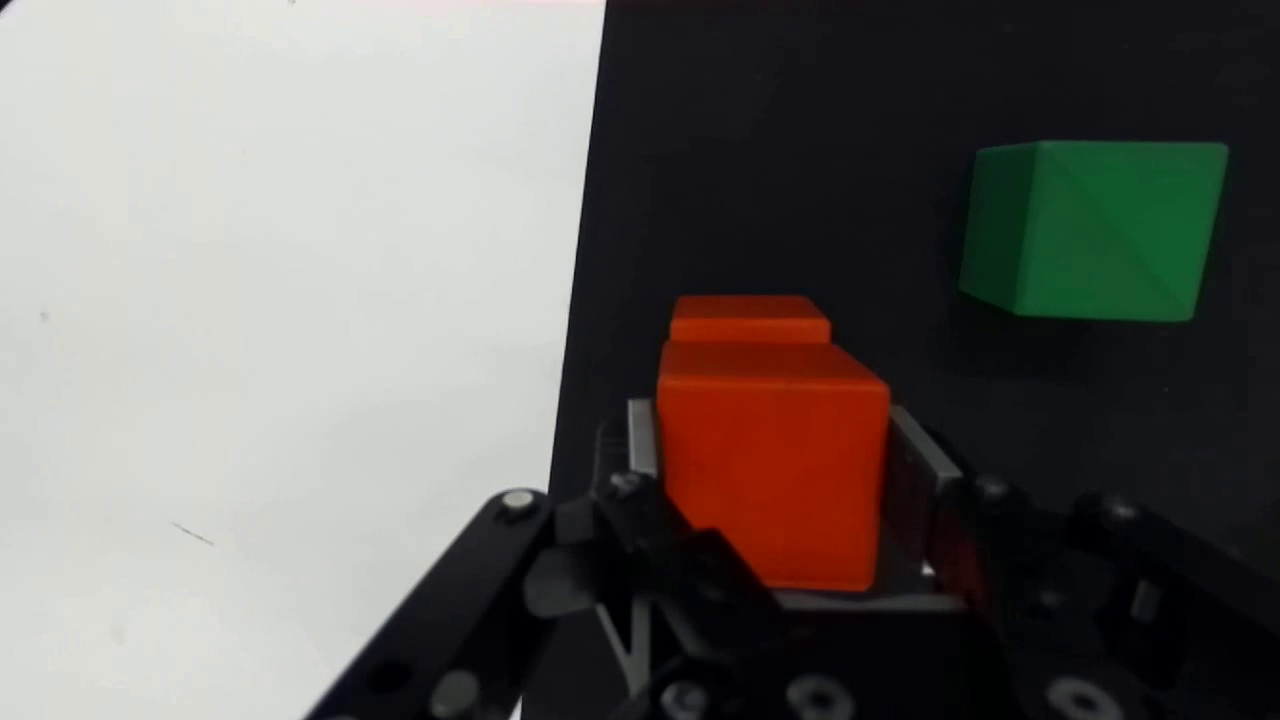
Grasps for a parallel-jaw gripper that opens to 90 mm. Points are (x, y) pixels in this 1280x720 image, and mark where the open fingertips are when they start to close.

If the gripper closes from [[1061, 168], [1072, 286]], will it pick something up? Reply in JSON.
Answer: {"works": false, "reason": "too_narrow"}

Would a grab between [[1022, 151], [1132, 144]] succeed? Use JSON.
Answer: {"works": false, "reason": "too_narrow"}

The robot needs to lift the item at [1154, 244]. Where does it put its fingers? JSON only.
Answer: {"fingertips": [[957, 310], [1184, 138]]}

